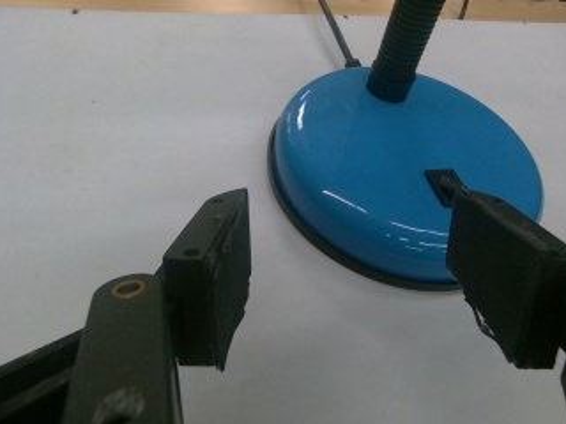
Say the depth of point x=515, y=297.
roughly 7.4 cm

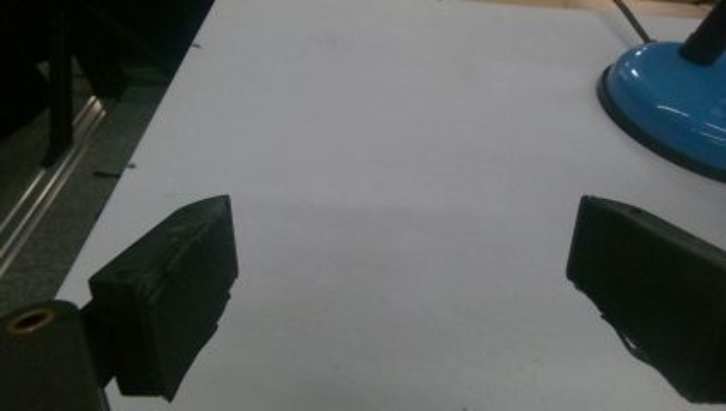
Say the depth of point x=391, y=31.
roughly 31.3 cm

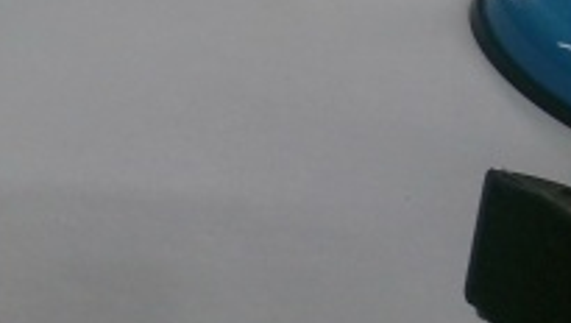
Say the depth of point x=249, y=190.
roughly 19.4 cm

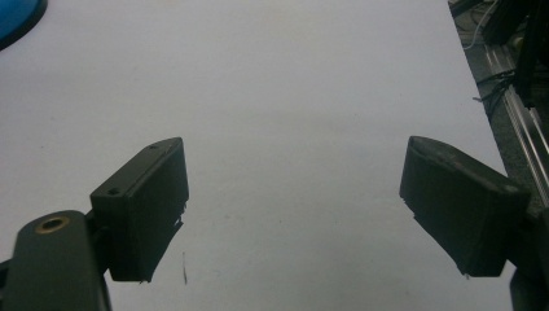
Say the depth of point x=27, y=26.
roughly 25.0 cm

